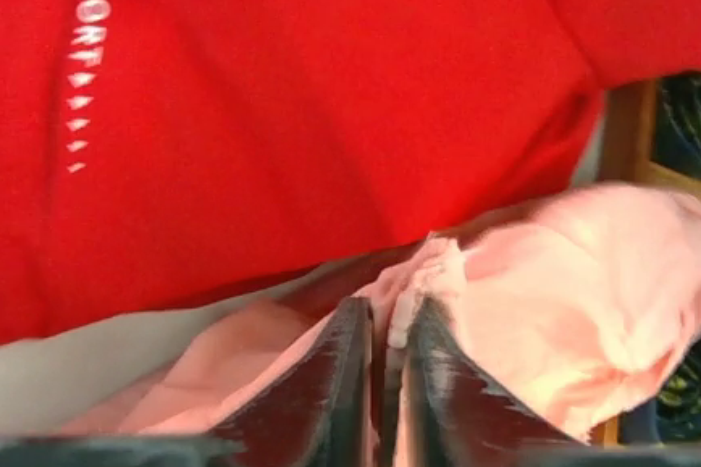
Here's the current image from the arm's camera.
Prompt: how much further forward from the fingertips to the paler pink garment at pixel (582, 291)
Roughly is fine.
Response: roughly 7 cm

Prompt: Gripper needs to go left or right to reach the paler pink garment at pixel (582, 291)?
Response: right

